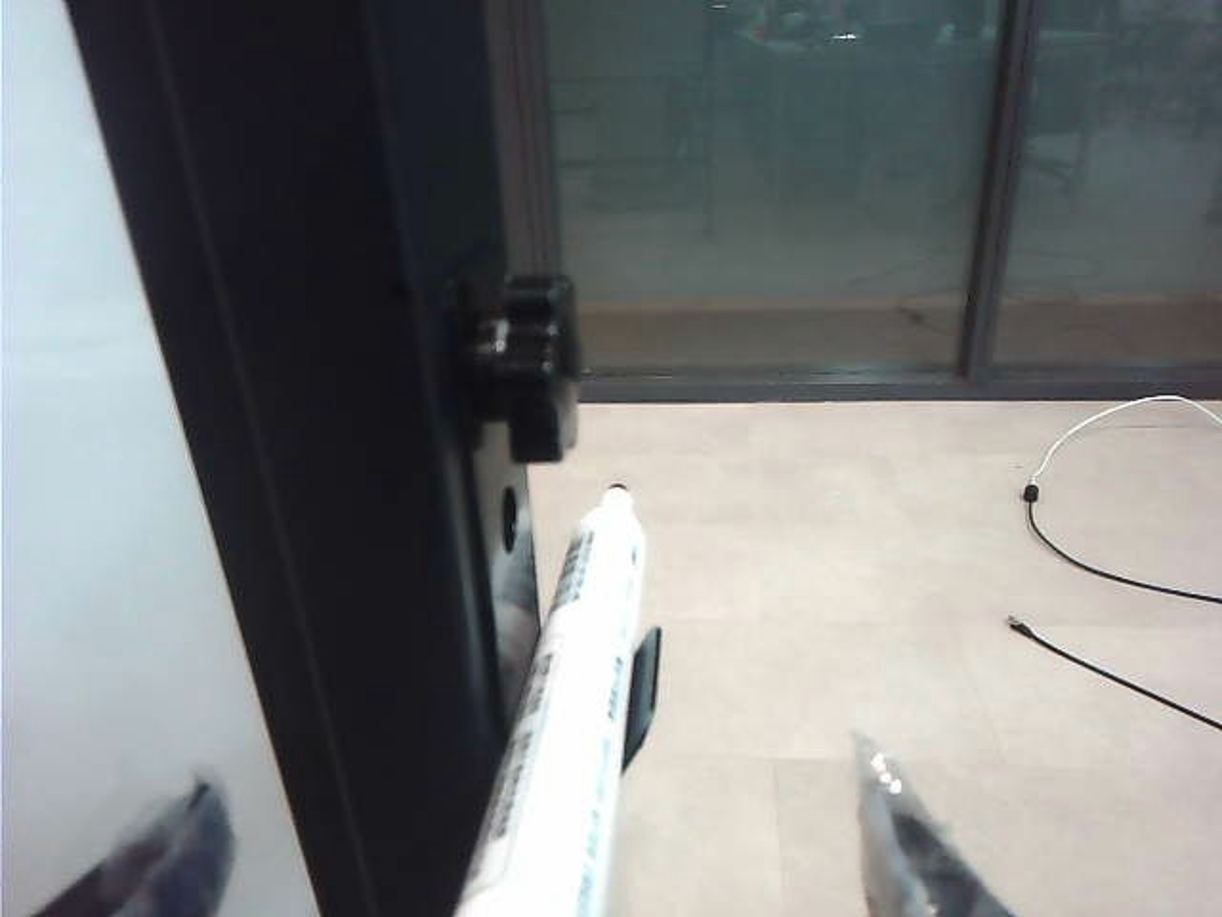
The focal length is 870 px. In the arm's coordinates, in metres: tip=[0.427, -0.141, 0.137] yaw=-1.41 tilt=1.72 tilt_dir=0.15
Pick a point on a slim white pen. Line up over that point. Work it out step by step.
Slim white pen: pixel (564, 736)
Going straight down, the gripper lands at: (542, 816)
Error right in the image: about 0.001 m
Error up in the image: about 0.013 m
Image right, in the arm's axes = (cos(yaw), sin(yaw)) = (cos(-1.41), sin(-1.41)) = (0.160, -0.987)
Image up, in the arm's axes = (-sin(yaw), cos(yaw)) = (0.987, 0.160)
Move = error right * image right + error up * image up = 0.001 * (0.160, -0.987) + 0.013 * (0.987, 0.160) = (0.013, 0.001) m
New position = tip + move = (0.427, -0.141) + (0.013, 0.001) = (0.440, -0.140) m
Length of the move = sqrt(0.013^2 + 0.001^2) = 0.013 m
Lined up before moving (within 0.02 m)? 0.013 < 0.02, so yes
